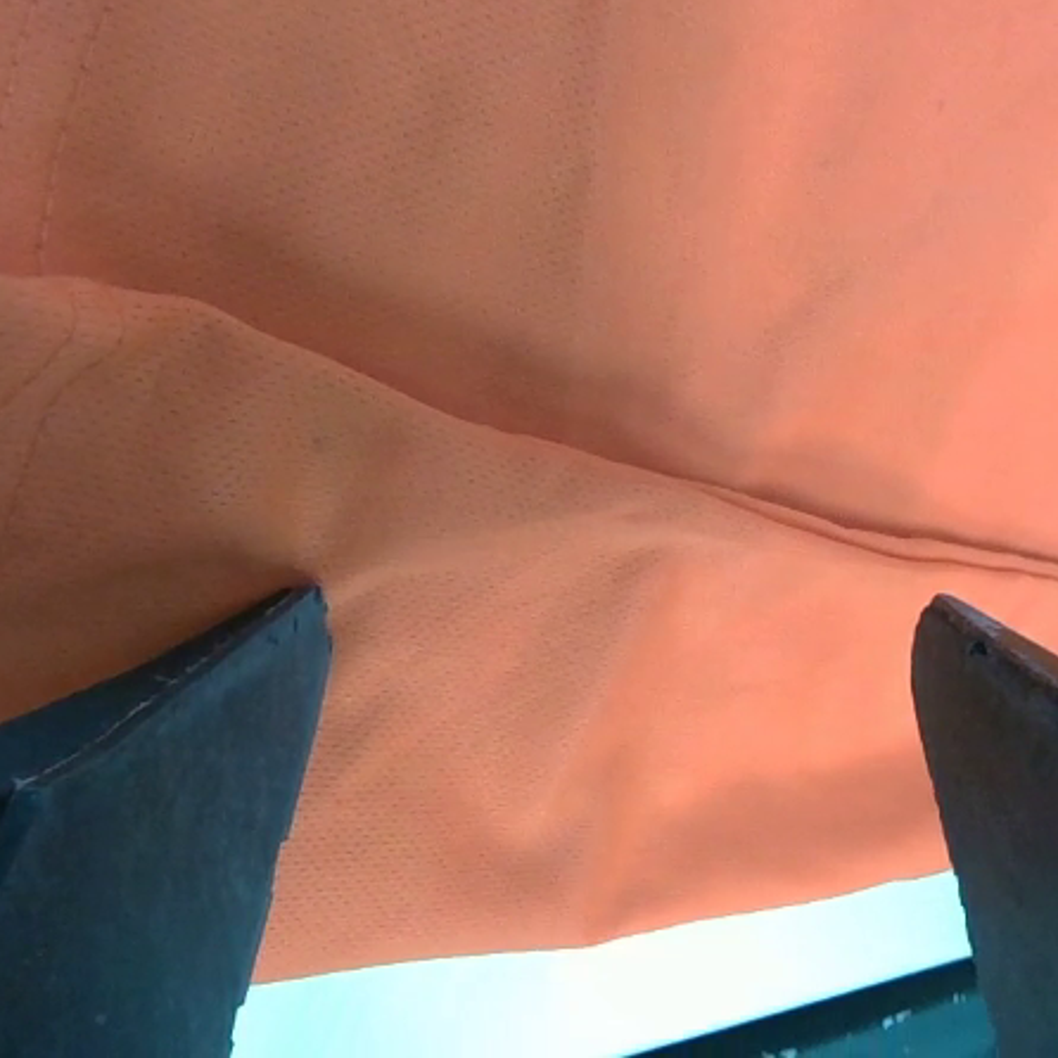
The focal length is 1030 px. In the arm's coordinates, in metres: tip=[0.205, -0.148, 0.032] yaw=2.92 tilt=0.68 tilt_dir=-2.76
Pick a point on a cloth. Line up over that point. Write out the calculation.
Cloth: at (653, 292)
Spot straight below the gripper: (542, 563)
Gap right in the picture ≈ 0.024 m
Gap up in the picture ≈ 0.038 m
Picture right, in the arm's axes = (cos(yaw), sin(yaw)) = (cos(2.92), sin(2.92)) = (-0.976, 0.220)
Picture up, in the arm's axes = (-sin(yaw), cos(yaw)) = (-0.220, -0.976)
Move = gap right × picture right + gap up × picture up = 0.024 × (-0.976, 0.220) + 0.038 × (-0.220, -0.976) = (-0.032, -0.032) m
Target = tip + move = (0.205, -0.148) + (-0.032, -0.032) = (0.173, -0.180) m
Length of the move = √((-0.032)² + (-0.032)²) = 0.045 m
Lined up already (within 0.02 m)? 0.045 ≥ 0.02, so no
